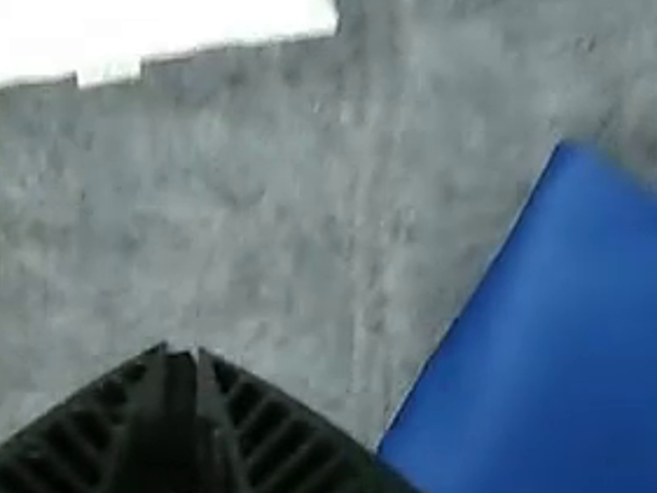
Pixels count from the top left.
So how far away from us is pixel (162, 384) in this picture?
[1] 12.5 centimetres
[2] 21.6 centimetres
1
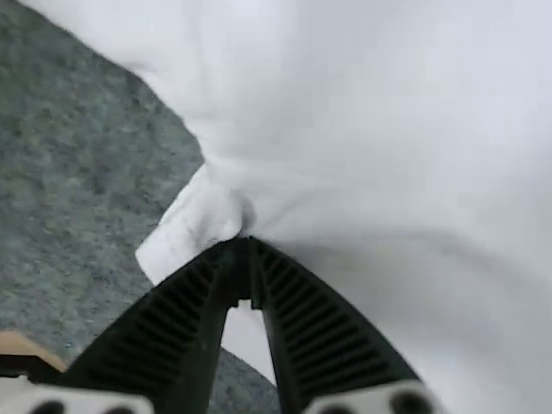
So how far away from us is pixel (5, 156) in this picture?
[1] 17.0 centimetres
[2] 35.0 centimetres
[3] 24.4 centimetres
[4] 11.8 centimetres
4
